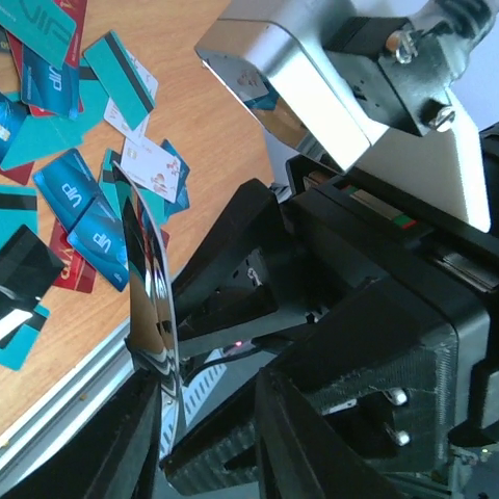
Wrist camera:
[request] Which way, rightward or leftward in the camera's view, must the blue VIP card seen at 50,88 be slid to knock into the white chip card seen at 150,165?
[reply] Rightward
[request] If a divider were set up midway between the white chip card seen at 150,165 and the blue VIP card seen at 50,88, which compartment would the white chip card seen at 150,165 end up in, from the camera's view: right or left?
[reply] Right
